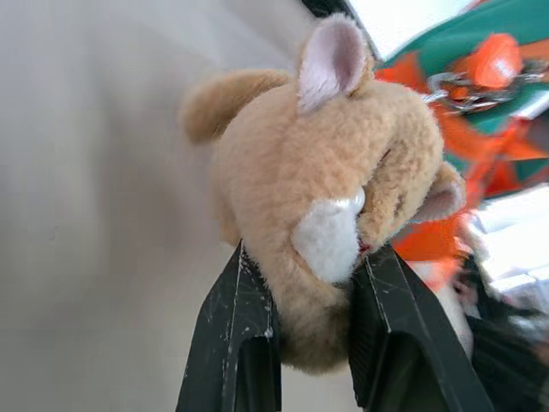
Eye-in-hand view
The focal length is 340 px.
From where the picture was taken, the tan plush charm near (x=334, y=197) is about 59 mm away.
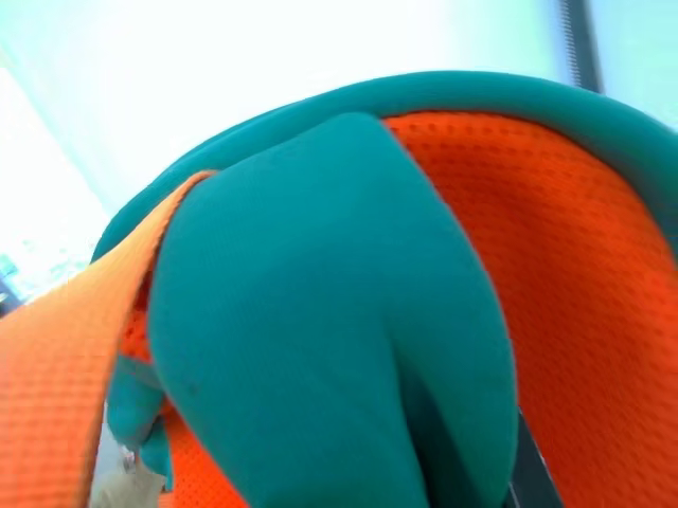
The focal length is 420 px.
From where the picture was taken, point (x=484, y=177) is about 72 mm away.
